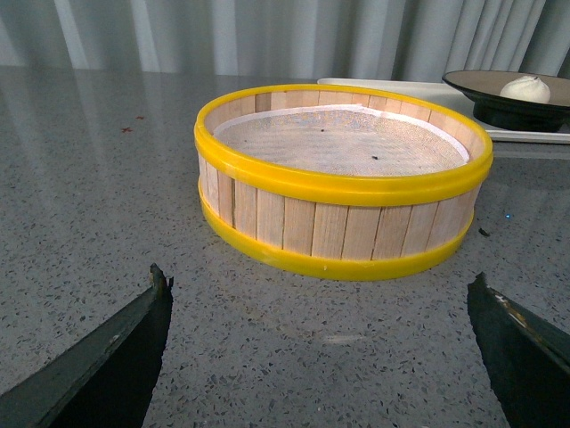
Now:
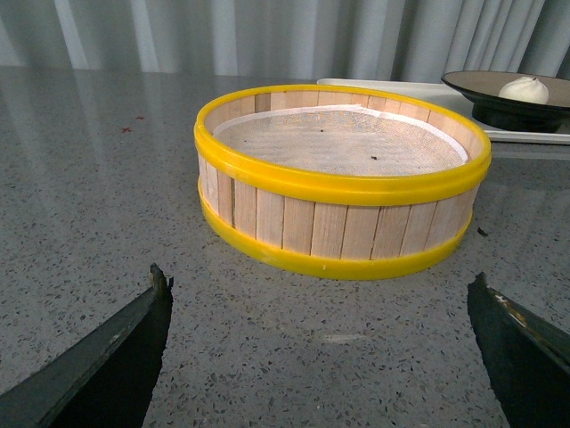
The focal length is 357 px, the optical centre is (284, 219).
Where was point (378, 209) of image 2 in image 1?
[380, 209]
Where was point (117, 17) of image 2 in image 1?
[117, 17]
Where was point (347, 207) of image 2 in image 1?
[348, 207]
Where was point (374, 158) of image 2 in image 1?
[375, 158]
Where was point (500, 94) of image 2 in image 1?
[502, 93]
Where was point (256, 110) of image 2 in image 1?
[256, 109]
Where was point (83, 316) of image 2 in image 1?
[82, 318]
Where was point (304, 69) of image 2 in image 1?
[304, 69]
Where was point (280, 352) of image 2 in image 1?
[280, 353]
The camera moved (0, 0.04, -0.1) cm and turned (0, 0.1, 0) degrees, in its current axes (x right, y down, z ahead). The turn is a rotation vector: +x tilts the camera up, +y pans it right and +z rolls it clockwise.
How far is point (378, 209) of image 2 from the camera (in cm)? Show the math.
Match in image 1: (380, 209)
Lens distortion: small
Corrected for the turn = (380, 209) rotated by (0, -0.1, 0) degrees = (379, 209)
Shift in x = 379 − 378 = 1 px, too small to triangulate
Depth ≈ 18.9 cm
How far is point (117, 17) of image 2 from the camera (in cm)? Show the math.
Match in image 1: (117, 17)
Lens distortion: small
Corrected for the turn = (117, 17) rotated by (0, -0.1, 0) degrees = (116, 17)
Shift in x = 116 − 117 = -1 px, too small to triangulate
Depth ≈ 66.9 cm
